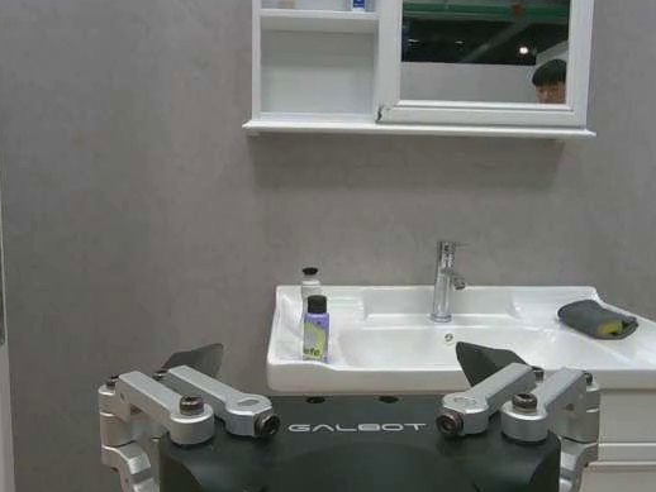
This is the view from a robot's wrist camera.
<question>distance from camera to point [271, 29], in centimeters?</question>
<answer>114.0 centimeters</answer>
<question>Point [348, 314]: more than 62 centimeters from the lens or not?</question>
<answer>Yes</answer>
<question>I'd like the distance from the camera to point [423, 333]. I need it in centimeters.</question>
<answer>113.4 centimeters</answer>
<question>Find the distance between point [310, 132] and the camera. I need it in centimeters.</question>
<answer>106.6 centimeters</answer>
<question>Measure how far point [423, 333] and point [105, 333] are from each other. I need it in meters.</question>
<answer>0.762 meters</answer>
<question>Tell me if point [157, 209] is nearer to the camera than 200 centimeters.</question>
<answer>Yes</answer>
